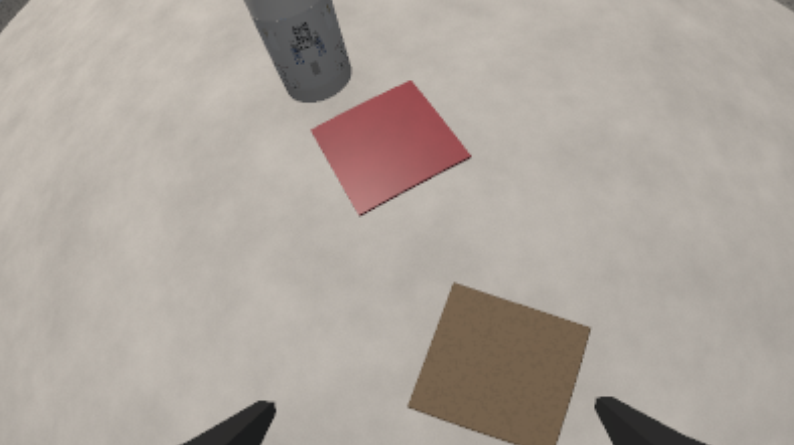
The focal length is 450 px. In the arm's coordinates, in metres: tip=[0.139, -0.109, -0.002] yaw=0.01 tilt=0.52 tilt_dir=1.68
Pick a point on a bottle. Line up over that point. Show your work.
Bottle: at (293, 13)
Going straight down, the gripper lands at: (443, 414)
Gap right in the image: about -0.083 m
Gap up in the image: about 0.219 m
Image right, in the arm's axes = (cos(yaw), sin(yaw)) = (cos(0.01), sin(0.01)) = (1.000, 0.010)
Image up, in the arm's axes = (-sin(yaw), cos(yaw)) = (-0.010, 1.000)
Move = gap right * image right + gap up * image up = -0.083 * (1.000, 0.010) + 0.219 * (-0.010, 1.000) = (-0.085, 0.218) m
New position = tip + move = (0.139, -0.109) + (-0.085, 0.218) = (0.054, 0.109) m
Distance to move = sqrt((-0.085)^2 + 0.218^2) = 0.234 m
Lined up before the move (within 0.02 m)? 0.234 >= 0.02, so no
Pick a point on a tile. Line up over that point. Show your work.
Tile: at (387, 145)
Going straight down, the gripper lands at: (443, 414)
Gap right in the image: about -0.035 m
Gap up in the image: about 0.169 m
Image right, in the arm's axes = (cos(yaw), sin(yaw)) = (cos(0.01), sin(0.01)) = (1.000, 0.010)
Image up, in the arm's axes = (-sin(yaw), cos(yaw)) = (-0.010, 1.000)
Move = gap right * image right + gap up * image up = -0.035 * (1.000, 0.010) + 0.169 * (-0.010, 1.000) = (-0.037, 0.169) m
New position = tip + move = (0.139, -0.109) + (-0.037, 0.169) = (0.102, 0.060) m
Distance to move = sqrt((-0.037)^2 + 0.169^2) = 0.173 m
Lined up before the move (within 0.02 m)? 0.173 >= 0.02, so no
